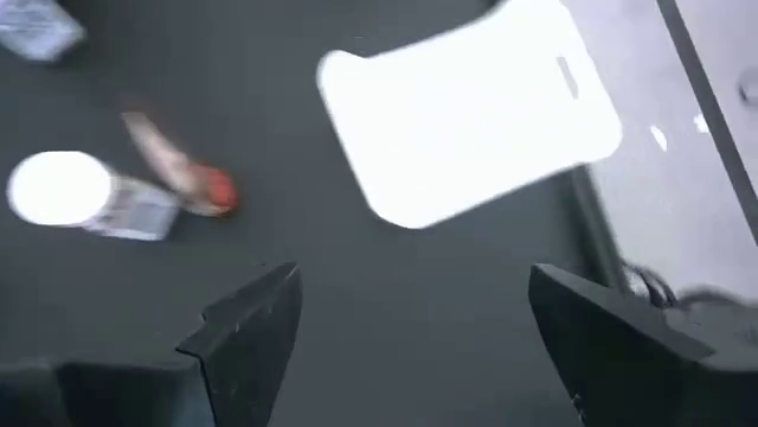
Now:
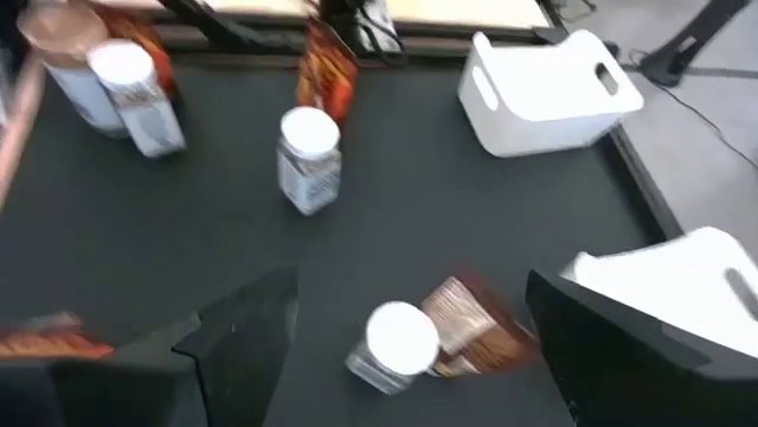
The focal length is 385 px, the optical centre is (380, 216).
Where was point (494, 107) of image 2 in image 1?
out of view
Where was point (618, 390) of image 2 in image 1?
on the gripper
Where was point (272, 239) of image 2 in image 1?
[24, 90]
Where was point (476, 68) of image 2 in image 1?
out of view
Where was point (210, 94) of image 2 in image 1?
out of view
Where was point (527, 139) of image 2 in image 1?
out of view
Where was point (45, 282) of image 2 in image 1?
out of view
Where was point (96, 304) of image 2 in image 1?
out of view
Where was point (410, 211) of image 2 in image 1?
[192, 34]
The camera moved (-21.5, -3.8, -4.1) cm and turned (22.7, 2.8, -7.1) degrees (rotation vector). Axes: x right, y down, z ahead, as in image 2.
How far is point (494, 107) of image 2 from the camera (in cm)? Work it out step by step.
In image 1: out of view, so can't triangulate
Depth: about 45.4 cm
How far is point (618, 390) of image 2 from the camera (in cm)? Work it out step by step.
In image 1: it moves with the camera, so can't triangulate
Depth: about 7.1 cm
